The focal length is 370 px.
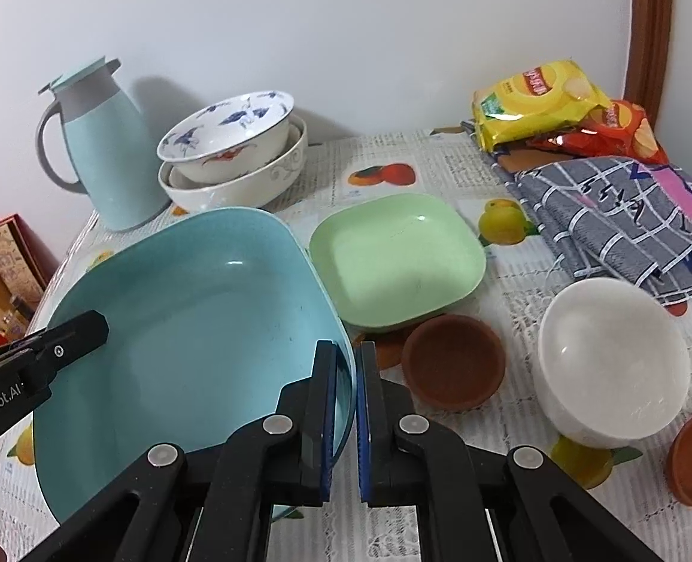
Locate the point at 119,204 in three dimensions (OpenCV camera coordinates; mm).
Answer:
(-309, -100, 427)

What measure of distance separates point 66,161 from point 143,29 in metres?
0.293

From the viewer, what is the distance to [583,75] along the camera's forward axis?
332 mm

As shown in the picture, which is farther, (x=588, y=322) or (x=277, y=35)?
(x=277, y=35)

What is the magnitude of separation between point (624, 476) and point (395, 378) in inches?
7.62

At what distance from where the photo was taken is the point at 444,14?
0.397 metres

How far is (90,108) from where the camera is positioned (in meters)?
0.336

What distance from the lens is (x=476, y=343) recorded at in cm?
24.8

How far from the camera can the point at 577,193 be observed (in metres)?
0.311

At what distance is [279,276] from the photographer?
14.8 cm

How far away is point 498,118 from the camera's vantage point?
1.277 feet

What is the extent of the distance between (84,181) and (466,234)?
47.4 centimetres

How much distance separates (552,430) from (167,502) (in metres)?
0.249

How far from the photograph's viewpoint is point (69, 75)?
30.1 cm

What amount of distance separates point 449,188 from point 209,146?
1.064ft

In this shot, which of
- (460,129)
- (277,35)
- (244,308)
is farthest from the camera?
(460,129)

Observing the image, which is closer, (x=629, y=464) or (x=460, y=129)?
(x=629, y=464)

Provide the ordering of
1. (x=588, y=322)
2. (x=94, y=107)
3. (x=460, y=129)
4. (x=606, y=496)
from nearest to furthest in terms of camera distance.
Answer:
(x=606, y=496), (x=588, y=322), (x=94, y=107), (x=460, y=129)

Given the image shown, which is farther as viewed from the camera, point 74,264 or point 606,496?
point 74,264

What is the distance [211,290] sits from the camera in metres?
0.161

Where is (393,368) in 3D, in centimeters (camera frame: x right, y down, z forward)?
(3.6, 6.6, 27.2)

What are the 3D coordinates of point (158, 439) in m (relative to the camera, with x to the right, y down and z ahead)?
(-0.080, 0.069, 0.134)

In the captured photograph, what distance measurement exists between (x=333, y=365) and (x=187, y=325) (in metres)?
0.085
